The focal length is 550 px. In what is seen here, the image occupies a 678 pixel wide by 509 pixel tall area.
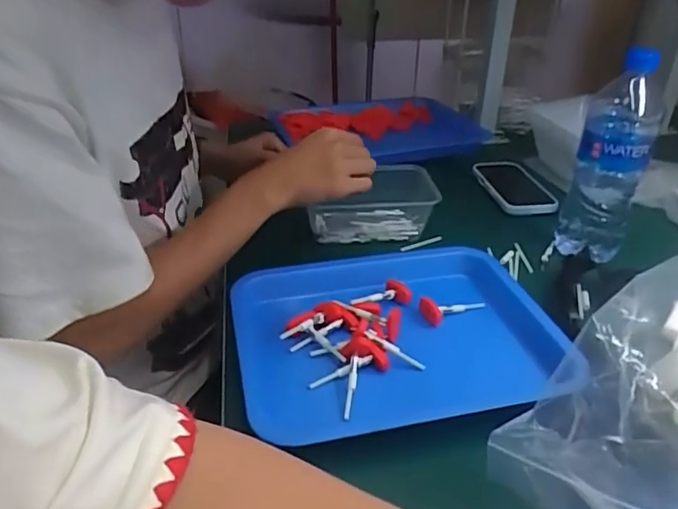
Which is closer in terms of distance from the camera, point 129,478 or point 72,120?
point 129,478

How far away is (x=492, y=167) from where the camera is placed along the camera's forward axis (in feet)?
2.98

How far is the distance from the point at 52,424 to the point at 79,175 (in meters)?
0.27

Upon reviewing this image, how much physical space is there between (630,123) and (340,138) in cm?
30.4

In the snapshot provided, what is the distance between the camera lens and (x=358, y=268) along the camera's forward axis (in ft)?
1.95

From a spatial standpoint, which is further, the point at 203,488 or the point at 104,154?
the point at 104,154

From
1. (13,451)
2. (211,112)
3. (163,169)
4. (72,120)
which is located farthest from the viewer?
(211,112)

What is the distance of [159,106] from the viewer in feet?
1.77

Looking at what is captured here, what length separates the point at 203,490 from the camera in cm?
24.8

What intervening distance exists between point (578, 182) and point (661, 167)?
0.940 feet

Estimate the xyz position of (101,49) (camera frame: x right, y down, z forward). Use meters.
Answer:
(-0.200, -0.172, 0.463)

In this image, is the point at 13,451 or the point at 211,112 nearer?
the point at 13,451

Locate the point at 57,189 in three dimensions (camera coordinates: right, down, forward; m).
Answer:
(-0.213, -0.049, 0.417)

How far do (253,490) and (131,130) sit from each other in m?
0.35

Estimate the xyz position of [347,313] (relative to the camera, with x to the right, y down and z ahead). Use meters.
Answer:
(0.008, 0.057, 0.530)

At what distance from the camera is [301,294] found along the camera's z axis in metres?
0.58

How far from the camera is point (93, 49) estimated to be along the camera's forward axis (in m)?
0.45

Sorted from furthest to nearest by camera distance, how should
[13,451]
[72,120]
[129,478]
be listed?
[72,120] → [129,478] → [13,451]

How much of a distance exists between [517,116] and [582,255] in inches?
19.04

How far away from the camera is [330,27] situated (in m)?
2.64

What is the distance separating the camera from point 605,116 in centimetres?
60.4

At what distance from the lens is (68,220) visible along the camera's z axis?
0.42 m
